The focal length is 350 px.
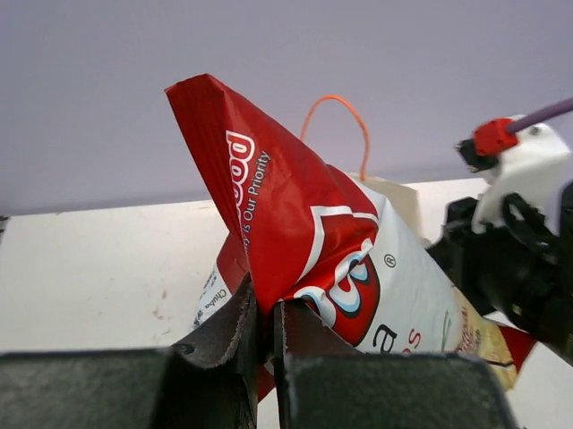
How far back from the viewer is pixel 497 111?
67.8 centimetres

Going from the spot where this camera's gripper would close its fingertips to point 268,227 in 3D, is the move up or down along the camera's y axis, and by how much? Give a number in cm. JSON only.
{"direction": "up", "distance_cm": 2.1}

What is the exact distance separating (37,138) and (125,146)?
0.13 meters

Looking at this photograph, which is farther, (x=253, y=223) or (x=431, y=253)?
(x=431, y=253)

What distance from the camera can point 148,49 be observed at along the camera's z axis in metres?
0.47

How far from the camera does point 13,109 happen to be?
0.51m

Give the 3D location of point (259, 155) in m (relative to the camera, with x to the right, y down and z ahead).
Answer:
(-0.010, -0.020, 0.110)

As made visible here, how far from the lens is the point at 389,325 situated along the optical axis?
0.12m

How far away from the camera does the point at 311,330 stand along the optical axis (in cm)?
8.4

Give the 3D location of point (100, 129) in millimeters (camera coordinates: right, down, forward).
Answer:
(-313, -144, 565)

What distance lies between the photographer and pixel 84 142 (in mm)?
582

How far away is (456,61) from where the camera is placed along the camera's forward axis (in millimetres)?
567

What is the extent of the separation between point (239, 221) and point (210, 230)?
597mm

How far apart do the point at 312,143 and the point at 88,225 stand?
0.47 meters

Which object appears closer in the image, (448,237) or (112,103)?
(448,237)

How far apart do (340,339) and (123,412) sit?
0.05m

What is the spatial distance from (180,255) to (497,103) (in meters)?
0.67

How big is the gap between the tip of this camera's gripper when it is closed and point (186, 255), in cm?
54.7

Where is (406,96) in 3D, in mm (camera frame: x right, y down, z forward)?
(200, -214, 610)

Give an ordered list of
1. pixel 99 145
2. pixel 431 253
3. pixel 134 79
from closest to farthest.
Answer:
pixel 431 253 < pixel 134 79 < pixel 99 145

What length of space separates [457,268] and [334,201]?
185 millimetres

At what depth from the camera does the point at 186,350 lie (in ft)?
0.23

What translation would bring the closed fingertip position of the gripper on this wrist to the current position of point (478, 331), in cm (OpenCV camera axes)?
(10.8, 3.7, 3.7)

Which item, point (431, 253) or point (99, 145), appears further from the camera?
point (99, 145)

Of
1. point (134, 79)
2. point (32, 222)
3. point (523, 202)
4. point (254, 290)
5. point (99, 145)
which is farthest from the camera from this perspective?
point (32, 222)

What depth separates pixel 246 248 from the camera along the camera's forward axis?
0.11 meters

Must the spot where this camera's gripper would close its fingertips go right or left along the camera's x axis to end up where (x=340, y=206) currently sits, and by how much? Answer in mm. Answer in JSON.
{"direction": "right", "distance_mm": 25}
